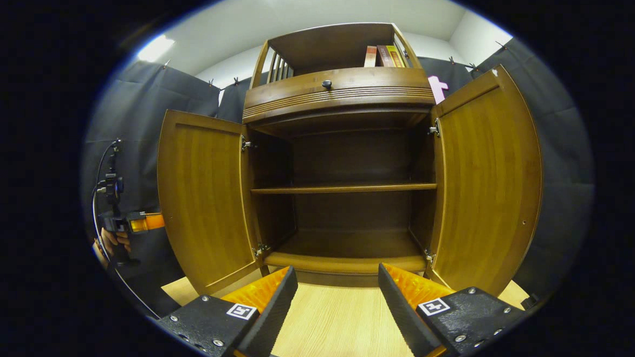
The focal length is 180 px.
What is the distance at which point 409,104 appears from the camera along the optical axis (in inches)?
14.65

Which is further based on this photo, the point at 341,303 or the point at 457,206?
the point at 341,303

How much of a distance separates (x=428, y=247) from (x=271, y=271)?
2.010 feet

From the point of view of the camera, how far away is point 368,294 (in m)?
0.428

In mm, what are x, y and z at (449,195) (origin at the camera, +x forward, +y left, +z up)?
(313, -304, -40)

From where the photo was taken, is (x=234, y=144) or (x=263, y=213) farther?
(x=263, y=213)

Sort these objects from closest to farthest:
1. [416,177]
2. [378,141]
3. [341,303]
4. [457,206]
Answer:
1. [457,206]
2. [341,303]
3. [416,177]
4. [378,141]

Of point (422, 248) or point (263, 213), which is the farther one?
point (263, 213)

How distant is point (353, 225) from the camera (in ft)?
2.741

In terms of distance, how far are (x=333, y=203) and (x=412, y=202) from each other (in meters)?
0.387

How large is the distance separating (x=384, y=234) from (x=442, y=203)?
1.546 feet

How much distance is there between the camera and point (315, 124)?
563 mm

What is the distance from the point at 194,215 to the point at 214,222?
0.231ft

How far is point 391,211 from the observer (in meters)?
0.775

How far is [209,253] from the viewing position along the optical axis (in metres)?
0.354

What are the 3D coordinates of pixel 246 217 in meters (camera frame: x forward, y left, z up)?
(0.516, 0.231, -0.140)

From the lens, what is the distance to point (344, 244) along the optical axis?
688mm

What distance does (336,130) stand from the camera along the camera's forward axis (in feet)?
2.206

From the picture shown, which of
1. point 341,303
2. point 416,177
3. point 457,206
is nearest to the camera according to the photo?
point 457,206

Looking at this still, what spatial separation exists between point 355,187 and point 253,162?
357 millimetres

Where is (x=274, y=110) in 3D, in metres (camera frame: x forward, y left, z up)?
(0.468, 0.128, 0.228)

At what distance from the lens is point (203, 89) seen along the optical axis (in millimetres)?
944

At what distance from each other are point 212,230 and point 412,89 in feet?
2.247
